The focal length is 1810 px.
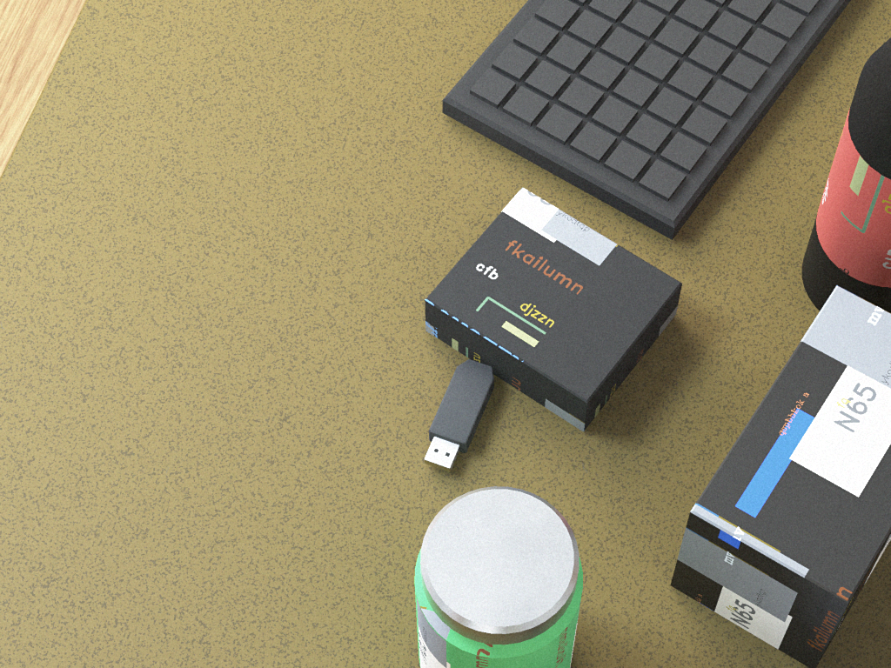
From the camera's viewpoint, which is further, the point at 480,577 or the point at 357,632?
the point at 357,632

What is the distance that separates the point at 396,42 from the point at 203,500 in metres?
0.263

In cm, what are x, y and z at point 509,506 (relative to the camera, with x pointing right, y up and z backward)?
(2.3, -6.3, -66.0)

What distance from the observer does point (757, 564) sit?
69.4 centimetres

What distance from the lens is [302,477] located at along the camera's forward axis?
0.785 meters

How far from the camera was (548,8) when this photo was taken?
2.927 feet

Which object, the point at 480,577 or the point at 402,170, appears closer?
the point at 480,577

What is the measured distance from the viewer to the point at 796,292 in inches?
32.66

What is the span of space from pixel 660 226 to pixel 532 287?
0.261 ft

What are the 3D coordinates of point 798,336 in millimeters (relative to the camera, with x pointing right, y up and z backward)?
(159, -1, -818)

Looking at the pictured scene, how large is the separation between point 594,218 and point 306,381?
0.518 feet

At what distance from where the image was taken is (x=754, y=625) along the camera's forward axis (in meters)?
0.739

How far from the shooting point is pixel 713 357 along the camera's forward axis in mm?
813

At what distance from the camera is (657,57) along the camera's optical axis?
0.876m

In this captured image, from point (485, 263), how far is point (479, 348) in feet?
0.127

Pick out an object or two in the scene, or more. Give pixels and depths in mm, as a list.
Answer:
- box [552, 308]: 793 mm
- plug [459, 413]: 788 mm

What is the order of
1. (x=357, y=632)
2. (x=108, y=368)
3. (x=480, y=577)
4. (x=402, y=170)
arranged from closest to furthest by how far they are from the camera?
1. (x=480, y=577)
2. (x=357, y=632)
3. (x=108, y=368)
4. (x=402, y=170)

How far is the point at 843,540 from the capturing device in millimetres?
686
